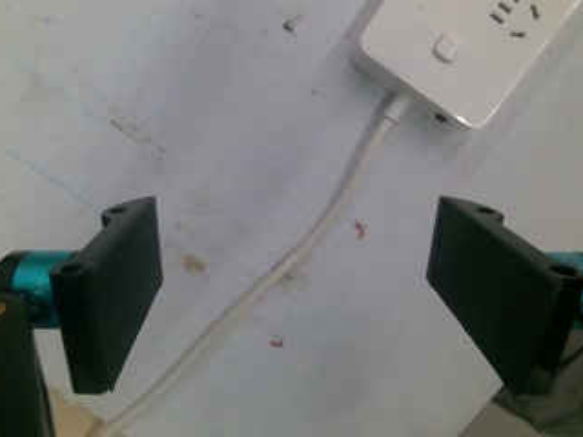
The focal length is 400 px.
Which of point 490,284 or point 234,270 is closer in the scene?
point 490,284

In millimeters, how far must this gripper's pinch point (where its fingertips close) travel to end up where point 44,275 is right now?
63

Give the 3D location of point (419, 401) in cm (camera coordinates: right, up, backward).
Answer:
(8.8, -12.6, -27.8)

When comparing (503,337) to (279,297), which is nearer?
(503,337)

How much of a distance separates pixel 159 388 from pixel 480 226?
0.255m

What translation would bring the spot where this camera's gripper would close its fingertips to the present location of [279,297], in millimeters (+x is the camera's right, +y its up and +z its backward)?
(-9, -46, -153)

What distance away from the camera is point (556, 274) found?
75mm

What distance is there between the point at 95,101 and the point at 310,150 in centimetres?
14.3

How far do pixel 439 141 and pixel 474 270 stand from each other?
0.577ft

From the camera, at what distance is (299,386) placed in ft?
0.904

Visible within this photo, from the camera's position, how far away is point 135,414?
0.275 m

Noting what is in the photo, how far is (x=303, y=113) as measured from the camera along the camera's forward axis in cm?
25.1

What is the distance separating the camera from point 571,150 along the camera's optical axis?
0.842 feet

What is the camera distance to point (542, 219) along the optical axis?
262mm

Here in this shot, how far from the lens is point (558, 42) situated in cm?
25.0

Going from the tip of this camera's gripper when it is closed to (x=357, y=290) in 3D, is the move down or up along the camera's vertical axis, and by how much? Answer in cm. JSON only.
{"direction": "down", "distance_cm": 4.0}

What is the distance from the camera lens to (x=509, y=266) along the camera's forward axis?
0.277 feet

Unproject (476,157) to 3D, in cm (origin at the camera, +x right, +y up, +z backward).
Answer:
(11.5, 3.8, -25.6)

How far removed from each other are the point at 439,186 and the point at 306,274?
0.333 ft

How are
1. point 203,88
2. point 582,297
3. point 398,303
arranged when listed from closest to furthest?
point 582,297
point 203,88
point 398,303

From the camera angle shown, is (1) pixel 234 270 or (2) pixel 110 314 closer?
(2) pixel 110 314

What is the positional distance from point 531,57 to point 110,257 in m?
0.238

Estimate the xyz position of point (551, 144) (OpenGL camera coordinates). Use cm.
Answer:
(16.0, 4.6, -25.6)

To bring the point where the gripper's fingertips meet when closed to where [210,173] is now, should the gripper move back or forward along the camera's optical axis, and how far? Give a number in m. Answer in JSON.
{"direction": "forward", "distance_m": 0.141}

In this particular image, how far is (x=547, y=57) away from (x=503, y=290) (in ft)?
0.744

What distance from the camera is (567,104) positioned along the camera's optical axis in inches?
9.97

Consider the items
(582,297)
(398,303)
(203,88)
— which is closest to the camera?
(582,297)
